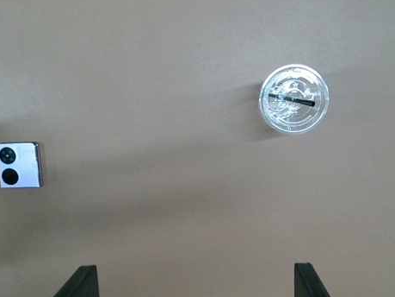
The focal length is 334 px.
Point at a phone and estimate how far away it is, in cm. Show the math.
Location: (20, 165)
Edges: (18, 142), (18, 187)
Size in pixels = 187 − 142 = 45 px
Real size ≈ 8.5 cm
Distance = focal length × real size / size in pixels = 334 × 8.5 / 45 = 63.1 cm
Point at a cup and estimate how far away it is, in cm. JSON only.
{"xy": [295, 99], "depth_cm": 46.6}
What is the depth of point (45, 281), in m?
0.672
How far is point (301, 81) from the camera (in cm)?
46.5
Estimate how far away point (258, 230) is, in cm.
64.8
